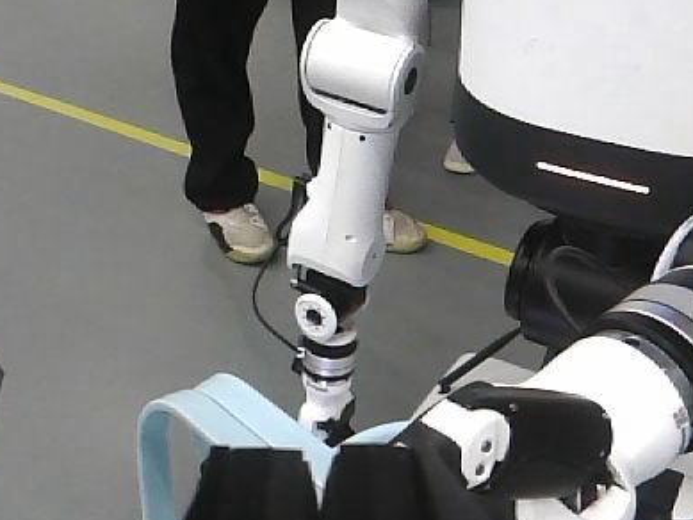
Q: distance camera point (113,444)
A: About 146.5cm.
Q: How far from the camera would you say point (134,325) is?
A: About 174.0cm.
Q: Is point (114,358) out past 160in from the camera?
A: No.
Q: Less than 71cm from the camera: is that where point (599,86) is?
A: Yes.
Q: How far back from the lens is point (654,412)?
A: About 32.0cm.
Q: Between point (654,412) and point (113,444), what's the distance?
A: About 127.7cm.
